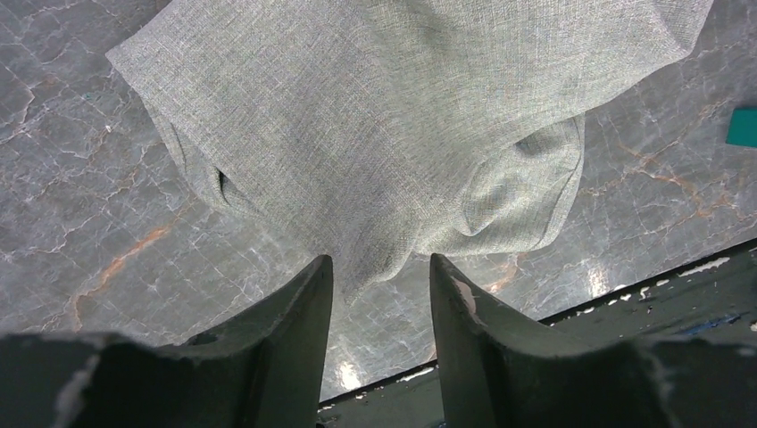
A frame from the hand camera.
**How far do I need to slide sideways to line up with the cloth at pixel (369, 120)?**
0.6cm to the left

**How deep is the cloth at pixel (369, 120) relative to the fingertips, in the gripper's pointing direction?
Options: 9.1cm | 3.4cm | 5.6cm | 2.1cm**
9.1cm

